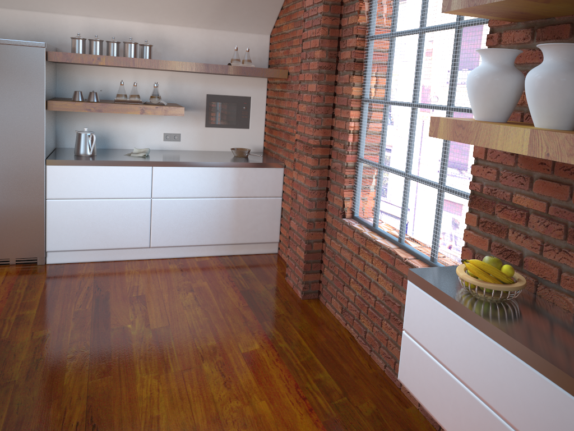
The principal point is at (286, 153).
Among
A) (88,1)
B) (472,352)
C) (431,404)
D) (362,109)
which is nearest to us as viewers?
(472,352)

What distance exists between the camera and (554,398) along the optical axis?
1.31 m

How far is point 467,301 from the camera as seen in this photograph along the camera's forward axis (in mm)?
1685

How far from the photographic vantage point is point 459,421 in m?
1.66

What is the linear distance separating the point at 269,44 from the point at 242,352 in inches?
124

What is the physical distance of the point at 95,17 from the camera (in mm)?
4495

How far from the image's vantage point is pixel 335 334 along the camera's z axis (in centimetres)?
318

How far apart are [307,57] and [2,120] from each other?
2359 millimetres

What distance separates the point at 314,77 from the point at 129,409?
7.59 ft

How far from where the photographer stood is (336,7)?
3.42 metres

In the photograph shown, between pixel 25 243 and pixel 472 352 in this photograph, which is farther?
pixel 25 243

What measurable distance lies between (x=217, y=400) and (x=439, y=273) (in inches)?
51.3

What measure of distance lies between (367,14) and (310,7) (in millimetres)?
584

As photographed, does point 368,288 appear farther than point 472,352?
Yes

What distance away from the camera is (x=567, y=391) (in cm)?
127

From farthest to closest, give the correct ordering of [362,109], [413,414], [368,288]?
[362,109] → [368,288] → [413,414]

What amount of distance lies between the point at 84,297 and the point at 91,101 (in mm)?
1624

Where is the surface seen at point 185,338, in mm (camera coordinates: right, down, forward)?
(-620, 1125, 3008)

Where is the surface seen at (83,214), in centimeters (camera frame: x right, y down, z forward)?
(-167, 50, 403)

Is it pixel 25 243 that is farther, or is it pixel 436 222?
pixel 25 243

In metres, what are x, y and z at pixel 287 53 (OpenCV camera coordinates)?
(0.00, -0.92, 4.52)

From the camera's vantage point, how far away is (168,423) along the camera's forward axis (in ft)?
7.38

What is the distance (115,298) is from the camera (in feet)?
11.4
